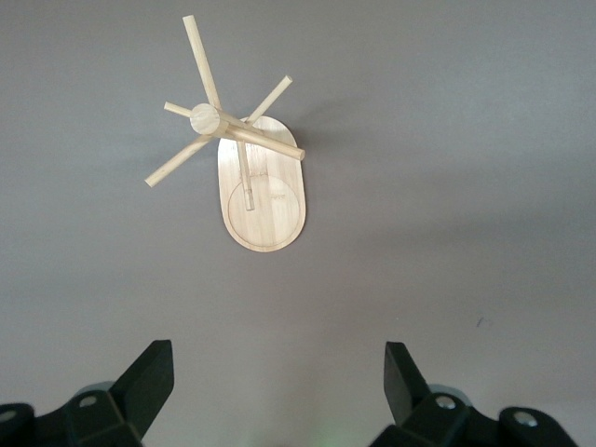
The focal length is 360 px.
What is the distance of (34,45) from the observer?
559mm

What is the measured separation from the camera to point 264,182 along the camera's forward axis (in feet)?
1.916

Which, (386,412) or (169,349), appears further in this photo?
(386,412)

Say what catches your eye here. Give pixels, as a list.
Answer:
- rack (251, 168)

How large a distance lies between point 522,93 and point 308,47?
13.43 inches

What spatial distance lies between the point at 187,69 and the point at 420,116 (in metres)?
0.373

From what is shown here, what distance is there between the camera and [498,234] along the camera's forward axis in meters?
0.601

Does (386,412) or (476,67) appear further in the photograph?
(386,412)

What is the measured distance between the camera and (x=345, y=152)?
0.582m

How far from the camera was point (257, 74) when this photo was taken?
56.1cm

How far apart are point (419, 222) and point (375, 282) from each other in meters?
0.126

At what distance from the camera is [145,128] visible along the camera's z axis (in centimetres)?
58.0

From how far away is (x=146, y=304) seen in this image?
641 millimetres

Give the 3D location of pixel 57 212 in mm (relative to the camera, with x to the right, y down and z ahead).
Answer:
(-416, -25, 611)

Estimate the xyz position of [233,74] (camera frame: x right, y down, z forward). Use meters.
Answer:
(-0.106, -0.240, 0.562)

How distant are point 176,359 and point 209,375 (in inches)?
2.69

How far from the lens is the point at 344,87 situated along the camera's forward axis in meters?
0.562

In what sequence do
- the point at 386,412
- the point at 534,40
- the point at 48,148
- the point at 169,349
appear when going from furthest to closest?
the point at 386,412 > the point at 48,148 > the point at 534,40 > the point at 169,349
